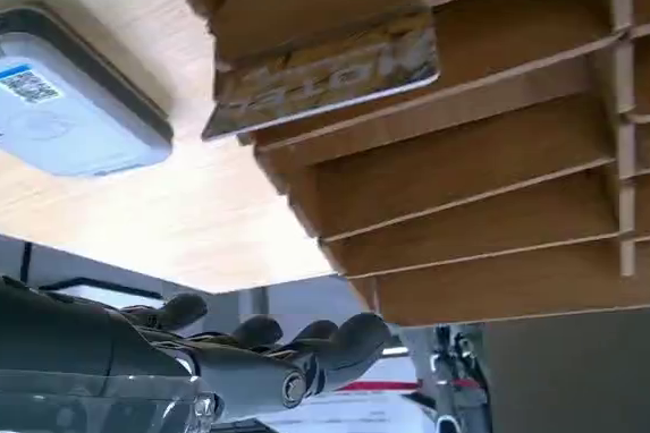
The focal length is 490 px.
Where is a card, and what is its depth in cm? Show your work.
Position in the image: (328, 71)
Endpoints: (216, 99), (436, 41)
Apparent size = sqrt((436 - 216)^2 + (99 - 41)^2) = 228 px
Physical size: about 5.6 cm
Distance = focal length * physical size / apparent size = 490 * 5.6 / 228 = 12.0 cm
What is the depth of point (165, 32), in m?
0.25
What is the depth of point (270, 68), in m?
0.13
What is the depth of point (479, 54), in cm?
13.5
